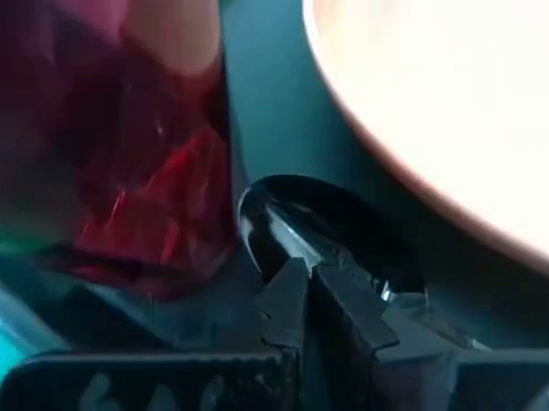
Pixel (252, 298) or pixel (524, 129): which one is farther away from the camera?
Pixel (524, 129) lies farther out.
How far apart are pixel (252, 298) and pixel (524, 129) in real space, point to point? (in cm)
approx 13.3 centimetres
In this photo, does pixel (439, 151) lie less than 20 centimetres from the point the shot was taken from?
Yes.
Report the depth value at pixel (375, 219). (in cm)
Maybe 13.5 centimetres.
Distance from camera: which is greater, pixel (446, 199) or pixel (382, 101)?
Pixel (382, 101) is the farther one.
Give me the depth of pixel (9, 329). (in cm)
Close to 12.5 centimetres.
